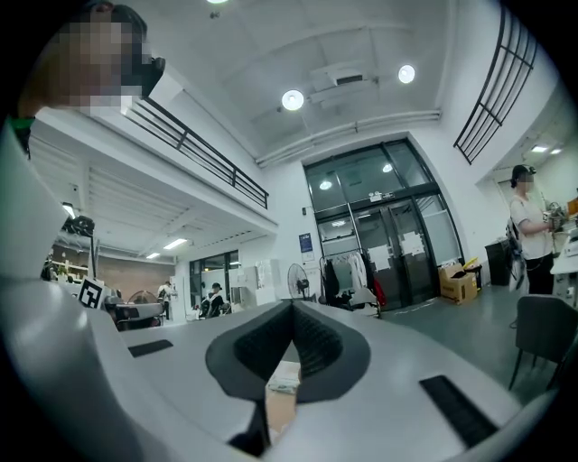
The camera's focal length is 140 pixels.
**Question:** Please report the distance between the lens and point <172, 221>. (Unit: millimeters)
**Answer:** It's about 2596 millimeters away.

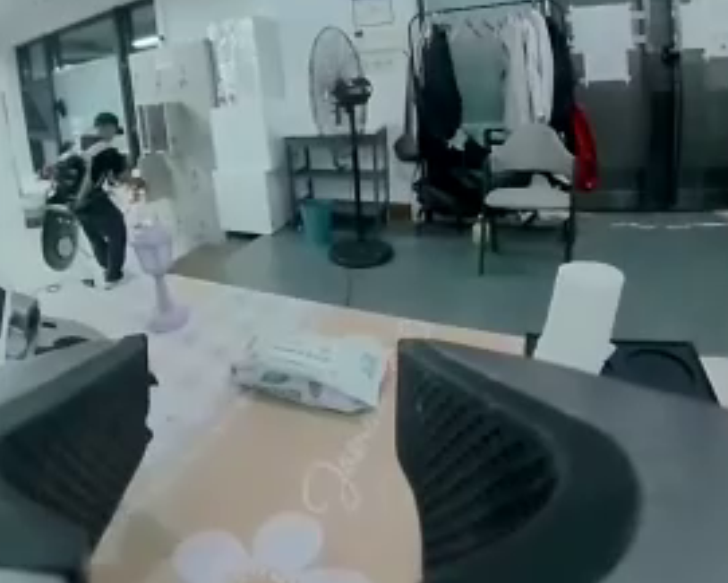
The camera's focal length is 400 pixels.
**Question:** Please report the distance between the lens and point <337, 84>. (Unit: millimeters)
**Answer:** It's about 2196 millimeters away.

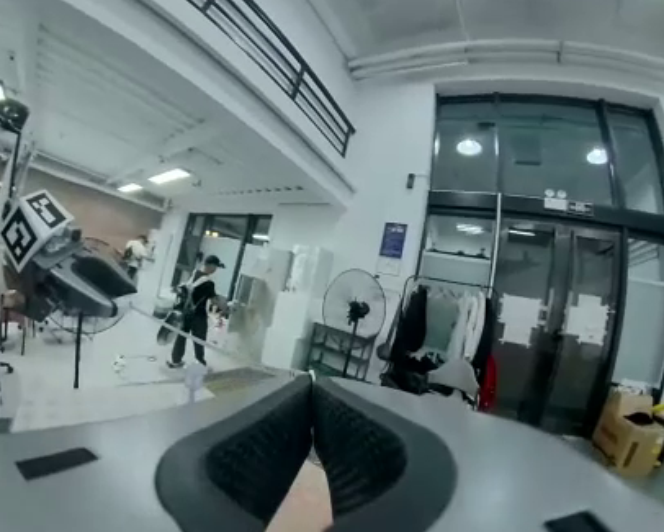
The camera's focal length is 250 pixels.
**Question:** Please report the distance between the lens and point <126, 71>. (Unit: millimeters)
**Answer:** It's about 1453 millimeters away.

